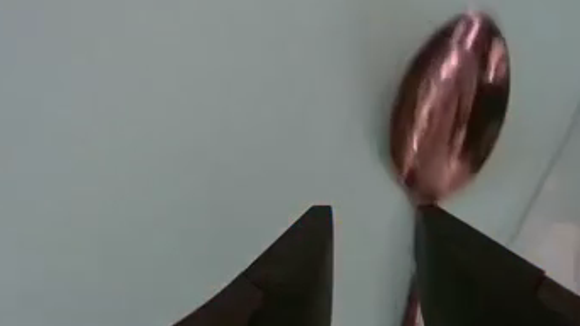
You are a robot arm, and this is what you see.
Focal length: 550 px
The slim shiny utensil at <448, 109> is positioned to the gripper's right.
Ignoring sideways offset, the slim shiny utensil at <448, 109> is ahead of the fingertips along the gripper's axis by 9 centimeters.
